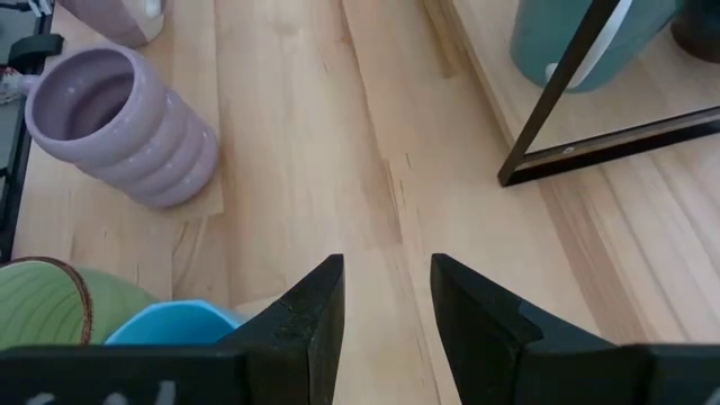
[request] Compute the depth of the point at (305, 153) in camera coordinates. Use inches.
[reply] 12.5in
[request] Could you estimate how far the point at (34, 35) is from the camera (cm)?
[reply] 41.7cm
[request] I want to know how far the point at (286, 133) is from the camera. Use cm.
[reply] 32.8cm
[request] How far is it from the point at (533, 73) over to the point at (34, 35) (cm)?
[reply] 53.0cm
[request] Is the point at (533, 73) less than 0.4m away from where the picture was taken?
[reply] Yep
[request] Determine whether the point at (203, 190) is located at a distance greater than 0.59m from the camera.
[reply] Nope
